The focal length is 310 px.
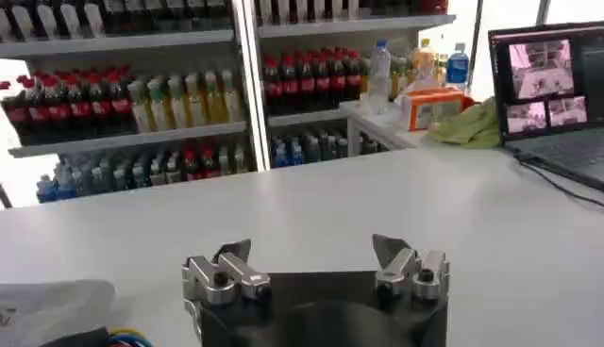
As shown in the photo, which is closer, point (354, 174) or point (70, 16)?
point (354, 174)

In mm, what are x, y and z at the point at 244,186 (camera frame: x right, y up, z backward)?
(-110, -13, -569)

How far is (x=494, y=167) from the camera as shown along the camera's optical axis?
1.906 feet

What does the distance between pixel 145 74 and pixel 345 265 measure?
4.866 ft

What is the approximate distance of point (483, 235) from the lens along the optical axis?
396 mm

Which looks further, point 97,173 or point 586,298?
point 97,173

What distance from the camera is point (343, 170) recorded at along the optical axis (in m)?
0.613

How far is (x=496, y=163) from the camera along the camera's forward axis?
0.598m

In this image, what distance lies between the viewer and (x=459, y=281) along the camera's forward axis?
0.327m

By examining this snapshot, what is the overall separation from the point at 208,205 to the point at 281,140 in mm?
1031

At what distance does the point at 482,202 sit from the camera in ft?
1.548

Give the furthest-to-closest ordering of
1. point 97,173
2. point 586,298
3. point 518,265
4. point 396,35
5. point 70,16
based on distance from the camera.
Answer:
point 396,35 > point 97,173 > point 70,16 > point 518,265 > point 586,298

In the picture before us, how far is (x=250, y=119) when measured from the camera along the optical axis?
48.21 inches

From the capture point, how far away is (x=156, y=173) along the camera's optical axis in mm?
1310

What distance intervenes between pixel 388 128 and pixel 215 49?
1.060 meters

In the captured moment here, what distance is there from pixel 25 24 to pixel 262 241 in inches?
50.49

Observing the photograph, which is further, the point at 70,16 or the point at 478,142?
the point at 70,16

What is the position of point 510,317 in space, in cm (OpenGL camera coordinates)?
(18.7, -12.6, -28.3)

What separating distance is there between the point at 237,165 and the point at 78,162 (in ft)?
2.381

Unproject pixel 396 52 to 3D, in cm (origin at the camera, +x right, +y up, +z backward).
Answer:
(49.4, 68.8, -168.6)

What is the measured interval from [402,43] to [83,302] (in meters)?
1.791

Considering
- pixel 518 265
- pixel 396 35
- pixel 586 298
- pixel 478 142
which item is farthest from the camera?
pixel 396 35

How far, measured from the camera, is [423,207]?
0.465 metres
